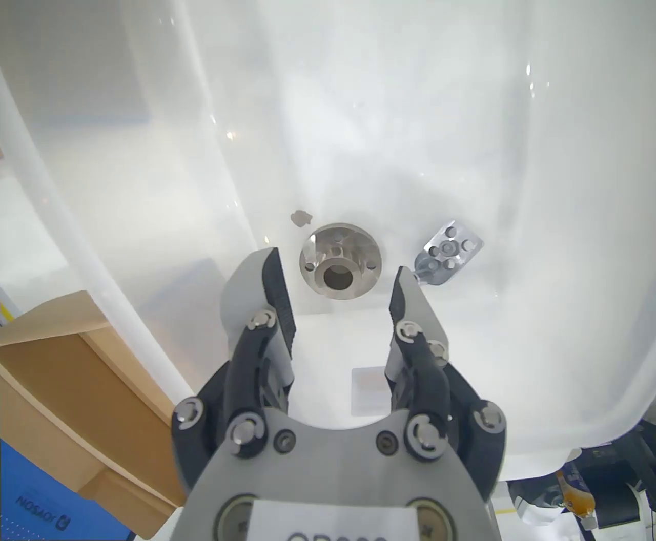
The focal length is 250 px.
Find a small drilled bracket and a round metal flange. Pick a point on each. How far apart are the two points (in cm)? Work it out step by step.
Small drilled bracket: pixel (447, 252), depth ~ 15.4 cm
Round metal flange: pixel (340, 262), depth ~ 14.8 cm
Offset in the image plane ~ 6.8 cm
Depth offset = 15.4 - 14.8 = 0.6 cm
Total distance = sqrt(offset in the image plane**2 + depth offset**2) = sqrt(6.8**2 + 0.6**2) = 6.8 cm
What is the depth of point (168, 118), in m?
0.13
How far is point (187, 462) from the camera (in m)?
0.06
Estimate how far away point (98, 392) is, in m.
0.26
